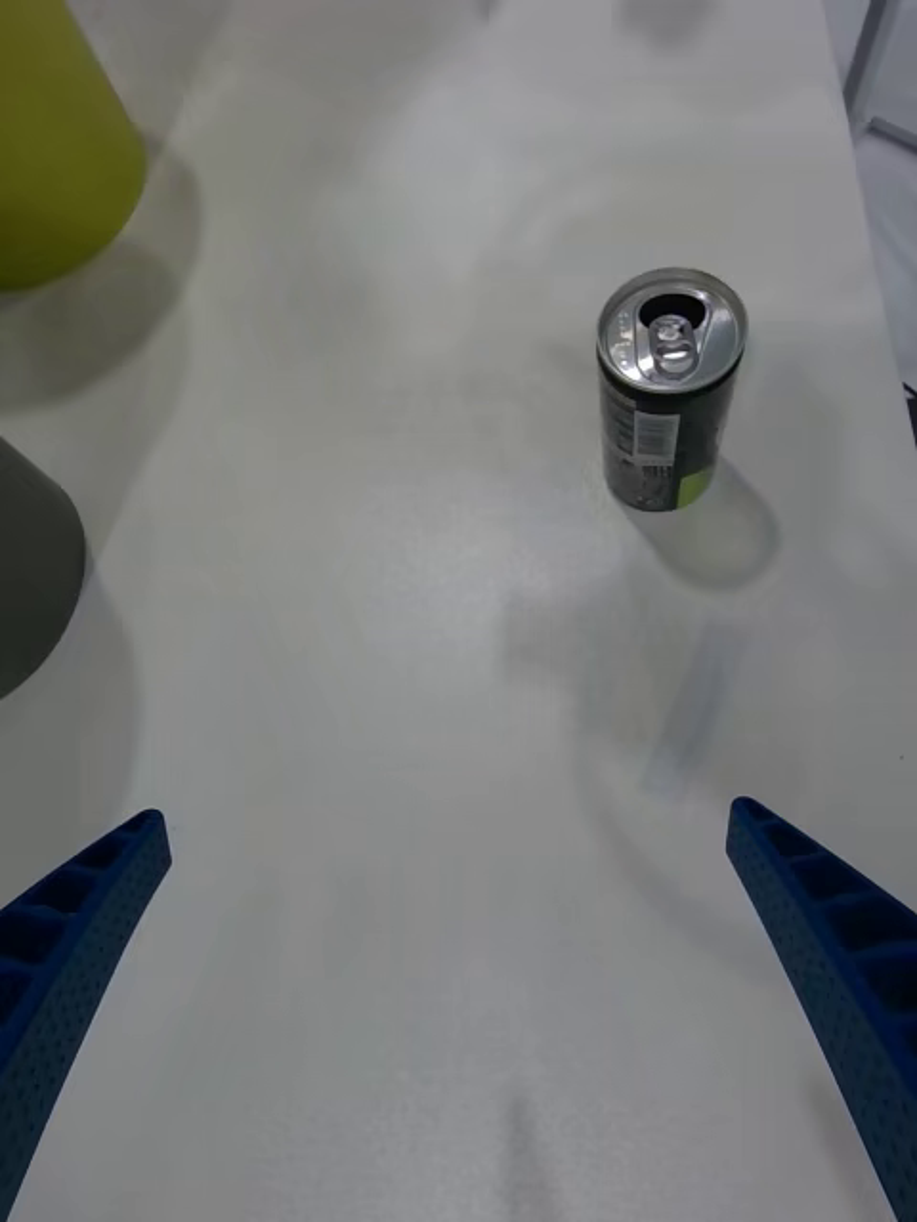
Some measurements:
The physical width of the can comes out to 47 millimetres.
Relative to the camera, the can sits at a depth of 266 millimetres.
